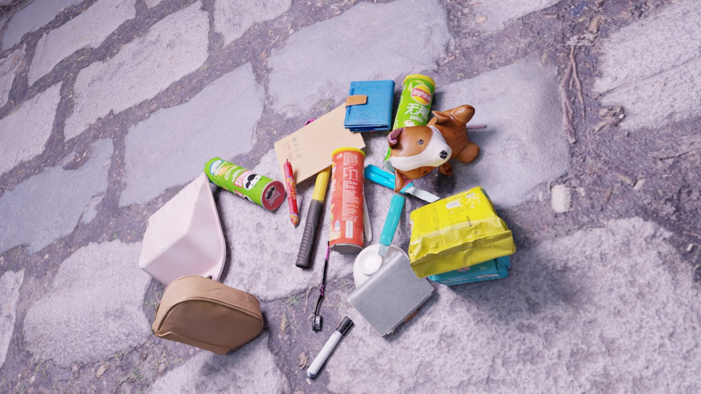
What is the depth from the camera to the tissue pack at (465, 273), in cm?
85.2
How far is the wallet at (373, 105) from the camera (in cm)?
112.0
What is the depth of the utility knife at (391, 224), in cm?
97.4
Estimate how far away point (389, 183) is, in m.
1.00
